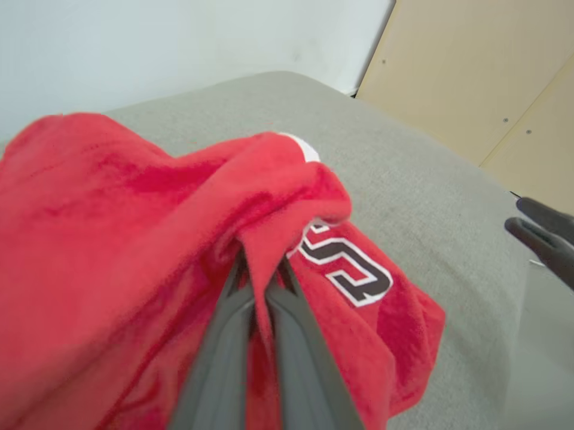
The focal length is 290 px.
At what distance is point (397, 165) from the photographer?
1.200 feet

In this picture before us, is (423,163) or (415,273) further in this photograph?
(423,163)

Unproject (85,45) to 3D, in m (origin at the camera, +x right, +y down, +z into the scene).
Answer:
(-0.297, -0.253, 0.392)

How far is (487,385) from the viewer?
0.209m

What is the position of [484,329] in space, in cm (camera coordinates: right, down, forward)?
(14.8, 8.7, 23.7)

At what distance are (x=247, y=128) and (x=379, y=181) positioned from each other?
0.156 m

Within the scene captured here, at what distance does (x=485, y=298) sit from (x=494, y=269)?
44mm

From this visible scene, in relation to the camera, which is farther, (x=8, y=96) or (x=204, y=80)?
(x=204, y=80)

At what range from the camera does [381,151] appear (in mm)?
376

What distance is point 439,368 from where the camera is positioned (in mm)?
205

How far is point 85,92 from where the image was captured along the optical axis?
1.420 feet

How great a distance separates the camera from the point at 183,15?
1.606 feet

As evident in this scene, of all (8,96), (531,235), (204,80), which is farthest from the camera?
(204,80)

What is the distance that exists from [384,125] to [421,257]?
0.817 feet

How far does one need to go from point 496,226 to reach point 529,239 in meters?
0.172

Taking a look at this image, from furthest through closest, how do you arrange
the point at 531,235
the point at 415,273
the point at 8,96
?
the point at 8,96 → the point at 415,273 → the point at 531,235

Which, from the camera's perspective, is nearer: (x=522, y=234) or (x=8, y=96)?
(x=522, y=234)

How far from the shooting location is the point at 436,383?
0.647ft

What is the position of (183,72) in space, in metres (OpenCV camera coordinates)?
(-0.206, -0.287, 0.564)

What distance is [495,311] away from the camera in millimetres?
253

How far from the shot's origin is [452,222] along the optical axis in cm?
31.8

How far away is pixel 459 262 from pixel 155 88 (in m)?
0.555

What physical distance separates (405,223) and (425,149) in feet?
0.619
